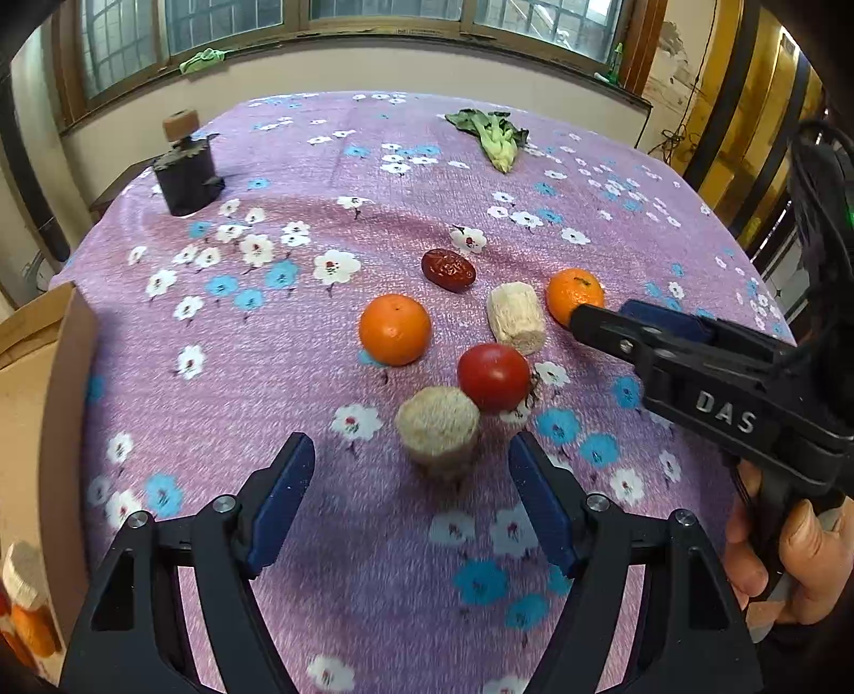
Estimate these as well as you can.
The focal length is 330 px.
What's your best estimate of how long the dark red date is? Round it. 0.03 meters
What is the distance between the cork at (181, 125) and the red tomato at (494, 377), measured point to point? Round it. 0.30 meters
